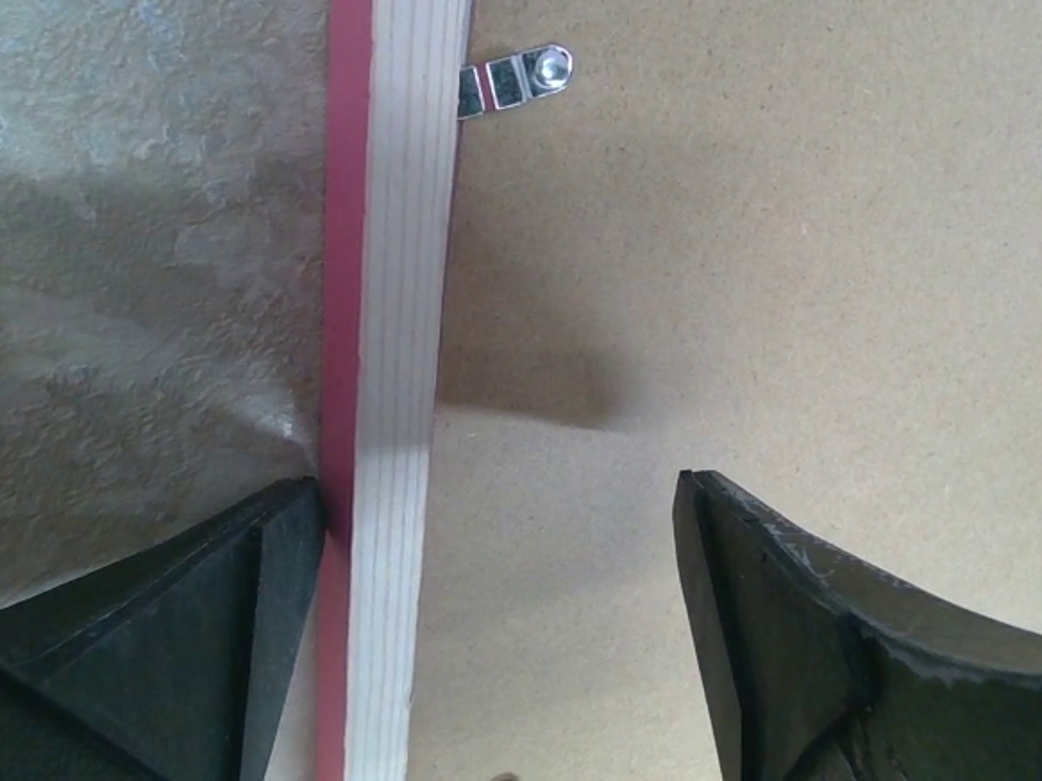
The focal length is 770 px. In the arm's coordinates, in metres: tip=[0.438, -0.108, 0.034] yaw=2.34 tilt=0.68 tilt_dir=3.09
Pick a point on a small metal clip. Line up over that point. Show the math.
Small metal clip: pixel (503, 83)
Going straight down, the gripper lands at: (479, 470)
Offset right in the image ~ 0.004 m
Offset up in the image ~ 0.074 m
Image right, in the arm's axes = (cos(yaw), sin(yaw)) = (cos(2.34), sin(2.34)) = (-0.696, 0.718)
Image up, in the arm's axes = (-sin(yaw), cos(yaw)) = (-0.718, -0.696)
Move = offset right * image right + offset up * image up = 0.004 * (-0.696, 0.718) + 0.074 * (-0.718, -0.696) = (-0.056, -0.049) m
Goal = tip + move = (0.438, -0.108) + (-0.056, -0.049) = (0.382, -0.157) m
Distance to move = sqrt((-0.056)**2 + (-0.049)**2) = 0.074 m
Lined up before moving (within 0.02 m)? 0.074 >= 0.02, so no
